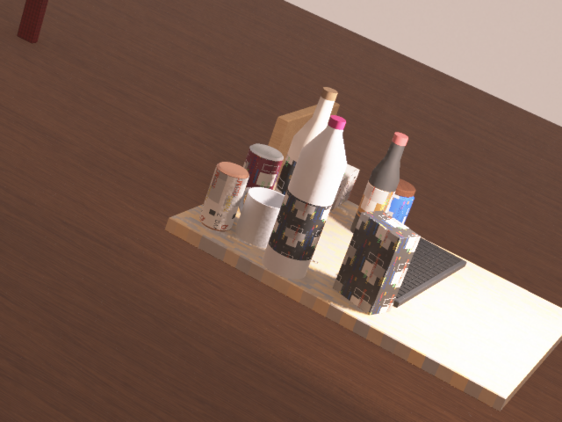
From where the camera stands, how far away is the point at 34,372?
3.11 meters

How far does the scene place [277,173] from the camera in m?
2.68

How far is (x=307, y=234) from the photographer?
238.3 cm

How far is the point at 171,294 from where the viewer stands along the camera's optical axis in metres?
3.71

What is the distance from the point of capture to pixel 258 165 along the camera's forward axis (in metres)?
2.65

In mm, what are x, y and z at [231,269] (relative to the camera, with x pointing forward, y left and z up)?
(3999, 153, -180)

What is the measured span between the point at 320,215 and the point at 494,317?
446 millimetres

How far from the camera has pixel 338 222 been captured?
2.75m

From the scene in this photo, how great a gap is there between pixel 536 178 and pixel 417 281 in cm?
352.0

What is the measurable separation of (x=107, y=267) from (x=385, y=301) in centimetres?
151.0

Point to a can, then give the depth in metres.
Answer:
(224, 196), 2.474 metres

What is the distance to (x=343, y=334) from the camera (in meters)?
3.84

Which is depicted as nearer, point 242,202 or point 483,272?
point 242,202

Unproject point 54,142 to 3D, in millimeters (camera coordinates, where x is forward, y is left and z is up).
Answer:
(4460, 778, 234)

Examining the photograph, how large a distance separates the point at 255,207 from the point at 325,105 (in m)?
0.24

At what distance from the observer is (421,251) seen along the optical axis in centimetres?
271.1

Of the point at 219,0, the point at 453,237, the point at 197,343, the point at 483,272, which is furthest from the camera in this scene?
the point at 219,0

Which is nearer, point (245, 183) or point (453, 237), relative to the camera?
point (245, 183)
